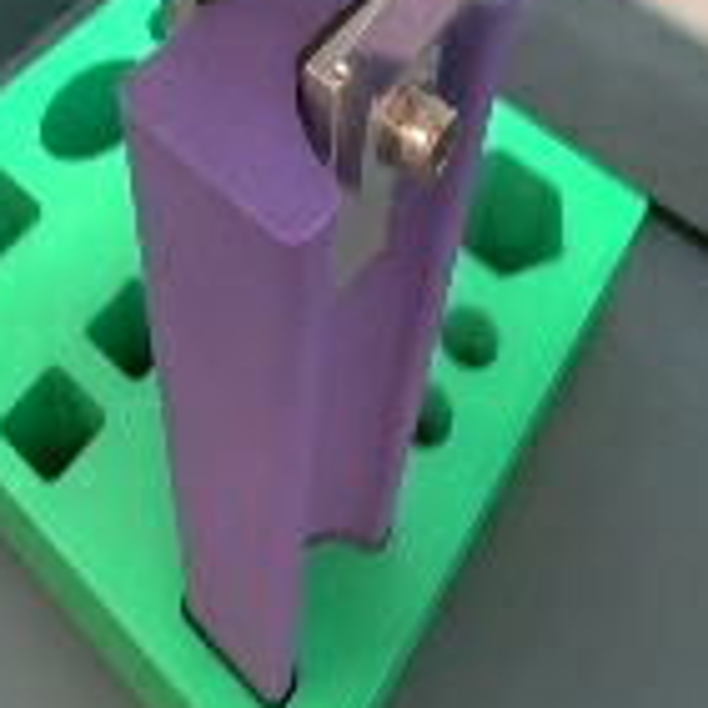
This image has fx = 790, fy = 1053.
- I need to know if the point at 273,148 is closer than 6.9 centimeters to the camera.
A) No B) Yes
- A
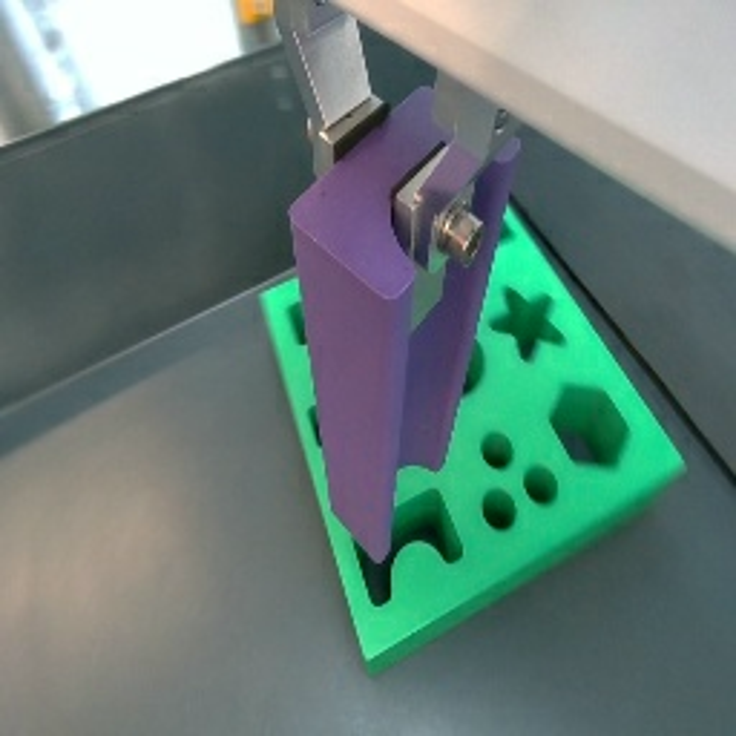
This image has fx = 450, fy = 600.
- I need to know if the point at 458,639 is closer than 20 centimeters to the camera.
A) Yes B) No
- B
